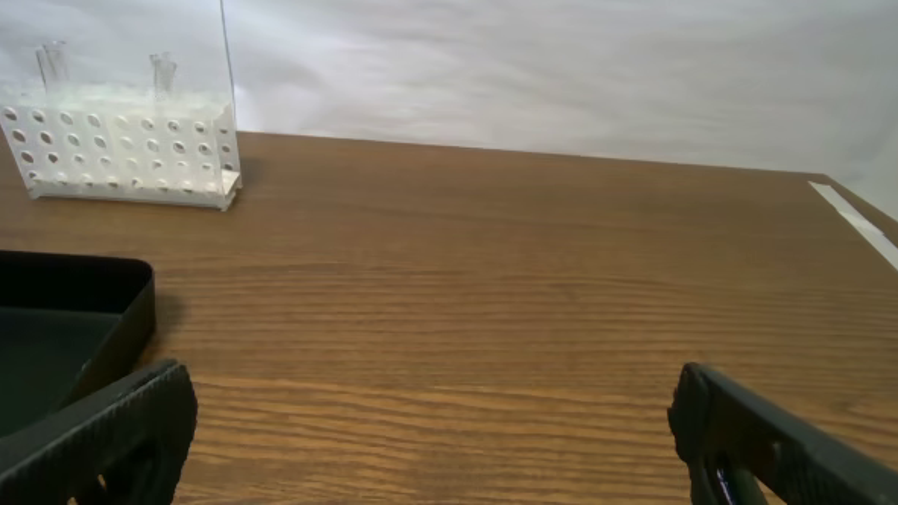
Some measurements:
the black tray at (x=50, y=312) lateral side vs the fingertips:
Left.
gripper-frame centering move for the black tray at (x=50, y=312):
26.2cm left, 13.0cm down.
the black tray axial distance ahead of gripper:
19.2cm.
